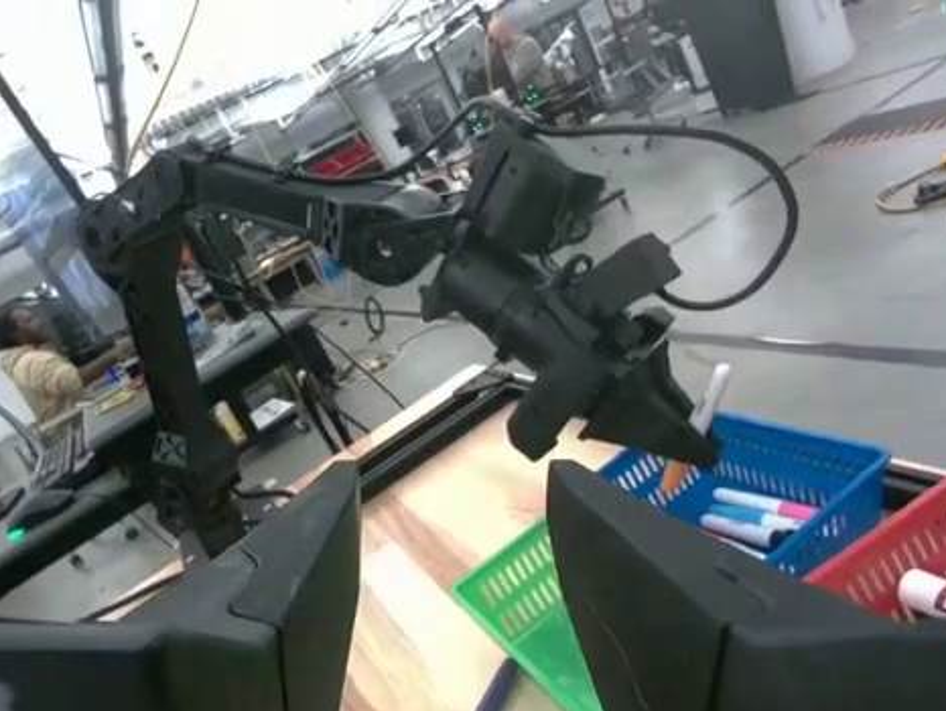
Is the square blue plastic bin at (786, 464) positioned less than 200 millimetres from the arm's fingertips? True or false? false
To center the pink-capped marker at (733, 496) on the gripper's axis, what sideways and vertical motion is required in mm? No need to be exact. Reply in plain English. 224 millimetres right and 184 millimetres down.
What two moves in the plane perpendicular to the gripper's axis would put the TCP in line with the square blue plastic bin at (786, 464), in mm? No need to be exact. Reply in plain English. Move 244 millimetres right and 150 millimetres down.
